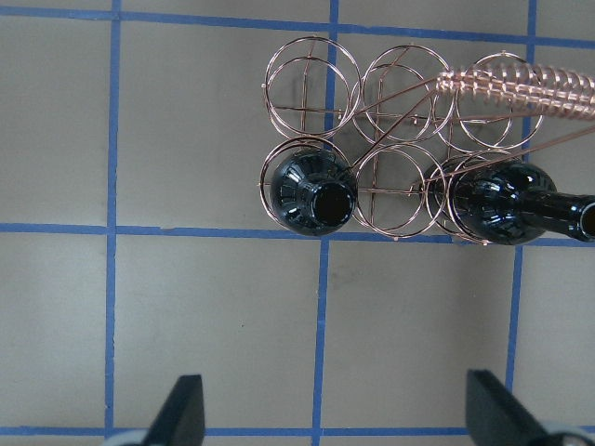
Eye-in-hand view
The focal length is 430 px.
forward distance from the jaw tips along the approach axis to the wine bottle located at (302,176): 17 cm.
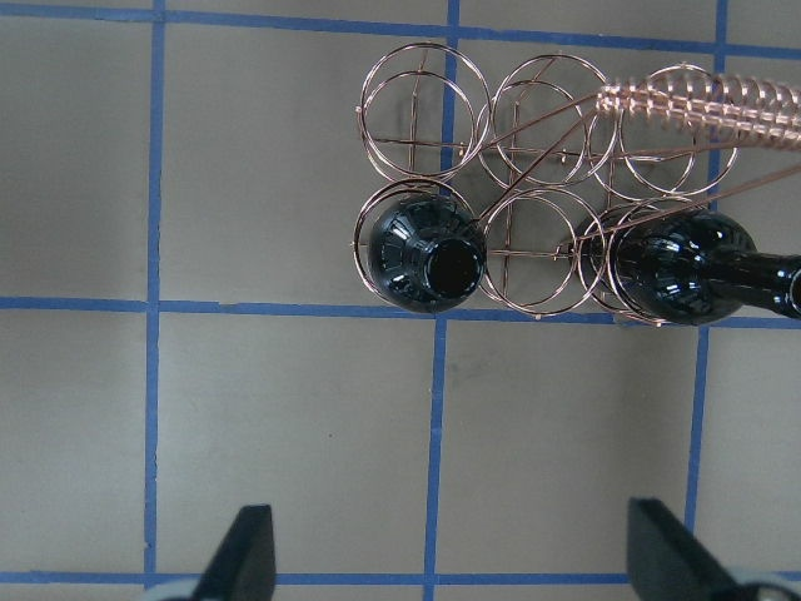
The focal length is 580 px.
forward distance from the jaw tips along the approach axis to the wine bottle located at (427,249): 10 cm.
